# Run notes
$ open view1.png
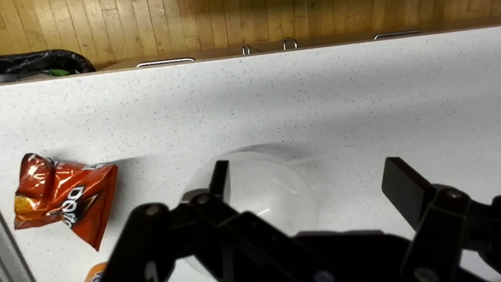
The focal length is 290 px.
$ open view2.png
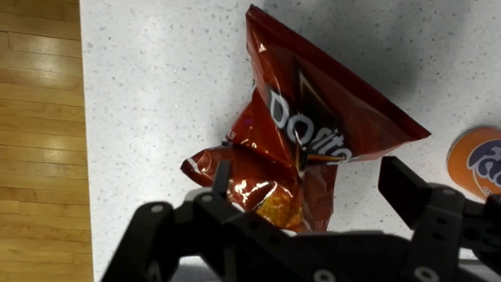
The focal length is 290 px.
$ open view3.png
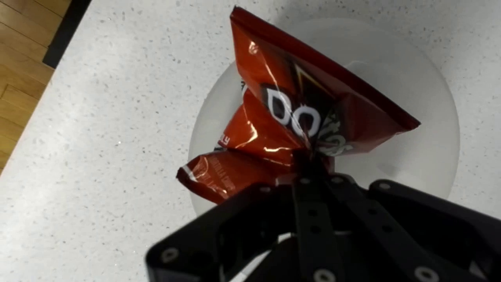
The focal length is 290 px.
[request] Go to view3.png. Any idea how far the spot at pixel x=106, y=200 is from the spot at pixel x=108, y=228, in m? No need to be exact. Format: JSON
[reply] {"answer_m": 0.03}
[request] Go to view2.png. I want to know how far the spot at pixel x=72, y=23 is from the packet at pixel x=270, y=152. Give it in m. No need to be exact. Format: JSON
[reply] {"answer_m": 1.10}
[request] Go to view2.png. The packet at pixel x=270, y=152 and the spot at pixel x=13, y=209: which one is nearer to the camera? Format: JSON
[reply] {"answer": "packet at pixel x=270, y=152"}
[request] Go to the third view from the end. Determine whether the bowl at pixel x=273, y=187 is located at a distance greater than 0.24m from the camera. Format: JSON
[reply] {"answer": true}
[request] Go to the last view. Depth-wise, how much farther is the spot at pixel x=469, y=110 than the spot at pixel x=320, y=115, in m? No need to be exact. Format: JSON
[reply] {"answer_m": 0.18}
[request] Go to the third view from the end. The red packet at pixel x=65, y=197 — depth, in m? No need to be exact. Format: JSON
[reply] {"answer_m": 0.36}
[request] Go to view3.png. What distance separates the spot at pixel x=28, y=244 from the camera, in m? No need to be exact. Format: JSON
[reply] {"answer_m": 0.26}
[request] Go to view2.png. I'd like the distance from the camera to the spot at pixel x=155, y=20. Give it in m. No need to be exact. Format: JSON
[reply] {"answer_m": 0.20}
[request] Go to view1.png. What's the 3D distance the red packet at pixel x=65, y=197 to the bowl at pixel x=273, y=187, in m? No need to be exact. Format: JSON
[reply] {"answer_m": 0.28}
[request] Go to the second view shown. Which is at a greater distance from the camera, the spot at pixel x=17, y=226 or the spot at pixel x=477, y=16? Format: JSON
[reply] {"answer": "spot at pixel x=17, y=226"}
